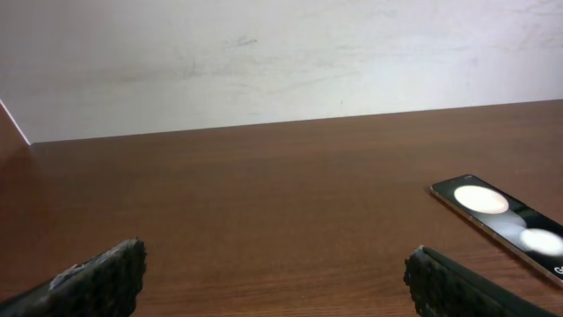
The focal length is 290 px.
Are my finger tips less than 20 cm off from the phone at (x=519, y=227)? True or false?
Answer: False
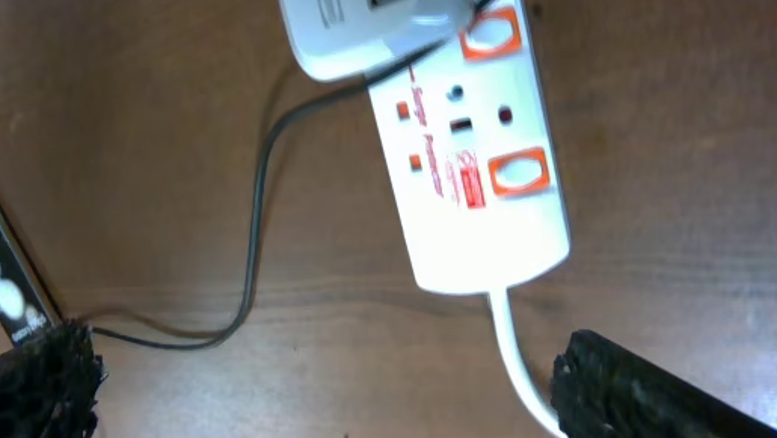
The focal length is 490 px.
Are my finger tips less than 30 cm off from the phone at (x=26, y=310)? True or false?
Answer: False
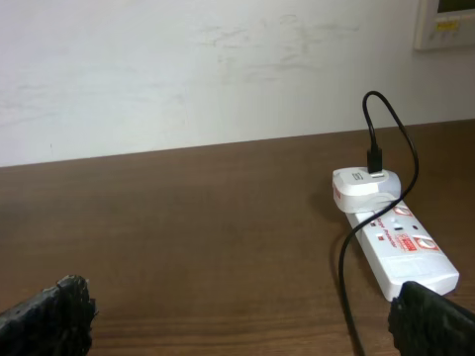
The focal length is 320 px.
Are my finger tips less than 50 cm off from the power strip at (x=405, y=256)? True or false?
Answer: True
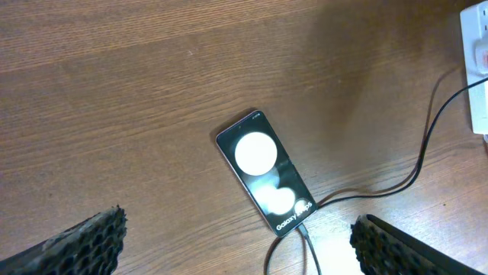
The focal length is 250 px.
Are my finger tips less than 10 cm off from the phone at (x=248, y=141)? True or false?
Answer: False
